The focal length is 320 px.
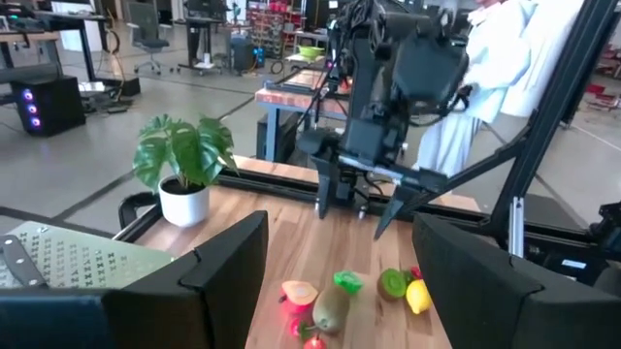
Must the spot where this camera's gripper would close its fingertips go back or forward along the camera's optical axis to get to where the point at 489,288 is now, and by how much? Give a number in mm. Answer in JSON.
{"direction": "back", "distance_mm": 42}

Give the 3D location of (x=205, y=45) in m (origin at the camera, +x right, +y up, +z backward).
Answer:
(-2.046, 2.527, -5.959)

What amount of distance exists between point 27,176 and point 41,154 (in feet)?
1.561

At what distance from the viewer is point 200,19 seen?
5.637 m

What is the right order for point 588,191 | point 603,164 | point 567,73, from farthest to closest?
point 603,164 > point 588,191 > point 567,73

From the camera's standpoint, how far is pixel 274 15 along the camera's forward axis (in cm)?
563.6

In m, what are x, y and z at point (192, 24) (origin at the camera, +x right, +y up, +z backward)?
(-2.209, 2.816, -5.743)

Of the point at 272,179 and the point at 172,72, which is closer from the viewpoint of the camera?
the point at 272,179

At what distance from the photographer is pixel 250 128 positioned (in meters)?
3.887

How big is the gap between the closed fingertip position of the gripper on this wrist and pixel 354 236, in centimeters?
59.1

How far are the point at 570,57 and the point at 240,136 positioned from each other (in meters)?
3.336

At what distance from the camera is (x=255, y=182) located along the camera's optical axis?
83.8 cm

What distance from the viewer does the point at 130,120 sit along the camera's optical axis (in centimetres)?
397.9

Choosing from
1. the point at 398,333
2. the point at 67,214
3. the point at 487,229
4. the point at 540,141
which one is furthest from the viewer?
the point at 67,214

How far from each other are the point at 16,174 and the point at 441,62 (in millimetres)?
3458

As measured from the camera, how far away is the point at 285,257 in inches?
23.69

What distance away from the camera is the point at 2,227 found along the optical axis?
78.24 inches

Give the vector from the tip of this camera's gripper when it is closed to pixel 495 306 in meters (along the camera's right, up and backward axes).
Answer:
(0.029, -0.008, 0.044)

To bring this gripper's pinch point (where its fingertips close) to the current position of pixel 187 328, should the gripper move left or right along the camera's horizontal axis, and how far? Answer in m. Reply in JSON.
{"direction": "left", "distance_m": 0.031}

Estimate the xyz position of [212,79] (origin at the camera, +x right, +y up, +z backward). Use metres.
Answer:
(-1.815, 1.761, -5.657)

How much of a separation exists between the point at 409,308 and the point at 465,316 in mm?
494

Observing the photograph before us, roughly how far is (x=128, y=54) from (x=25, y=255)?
6.296 m

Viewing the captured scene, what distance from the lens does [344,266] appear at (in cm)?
59.8

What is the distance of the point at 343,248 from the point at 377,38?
0.411m

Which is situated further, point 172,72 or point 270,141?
point 172,72

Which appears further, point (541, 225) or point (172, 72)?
point (172, 72)

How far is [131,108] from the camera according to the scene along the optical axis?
4304mm
